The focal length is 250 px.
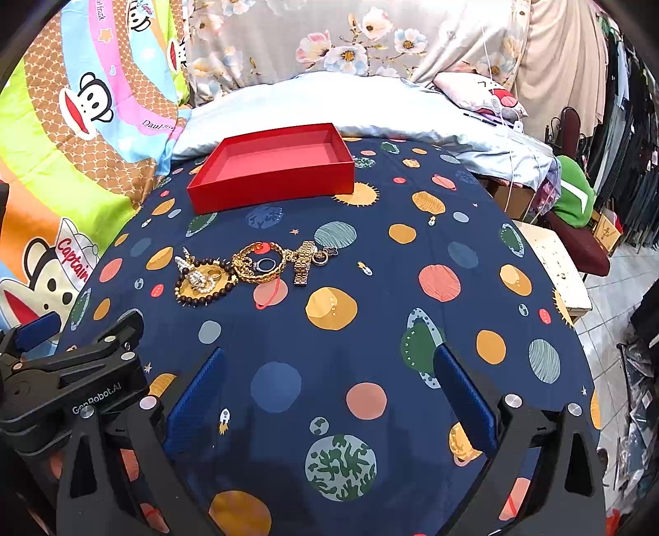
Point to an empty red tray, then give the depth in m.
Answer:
(271, 188), 0.331 m

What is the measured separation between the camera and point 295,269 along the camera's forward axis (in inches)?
10.06

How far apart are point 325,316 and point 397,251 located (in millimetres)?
114

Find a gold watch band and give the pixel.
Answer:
(304, 264)

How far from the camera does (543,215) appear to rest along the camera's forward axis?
77.7cm

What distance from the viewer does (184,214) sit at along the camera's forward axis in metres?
0.354

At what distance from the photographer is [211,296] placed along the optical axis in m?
0.240

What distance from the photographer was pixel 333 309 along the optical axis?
0.233 metres

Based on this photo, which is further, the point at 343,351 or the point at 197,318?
the point at 197,318

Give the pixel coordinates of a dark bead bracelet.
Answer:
(197, 295)

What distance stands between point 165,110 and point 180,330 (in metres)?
0.790

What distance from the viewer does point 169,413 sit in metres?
0.062

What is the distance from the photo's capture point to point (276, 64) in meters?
0.919

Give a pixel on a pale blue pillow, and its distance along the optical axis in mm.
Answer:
[330, 103], 686 mm

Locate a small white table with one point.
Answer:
(552, 264)

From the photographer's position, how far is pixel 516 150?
1.756ft

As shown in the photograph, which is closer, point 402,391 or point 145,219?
point 402,391

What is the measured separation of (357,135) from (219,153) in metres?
0.311

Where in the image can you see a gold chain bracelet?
(257, 264)

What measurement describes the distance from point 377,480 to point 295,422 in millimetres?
75

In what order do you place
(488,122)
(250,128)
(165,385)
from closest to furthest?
(165,385)
(250,128)
(488,122)

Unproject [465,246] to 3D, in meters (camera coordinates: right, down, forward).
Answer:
(0.165, -0.038, 0.283)

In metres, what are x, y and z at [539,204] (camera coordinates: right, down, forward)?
(0.801, -0.281, 0.708)
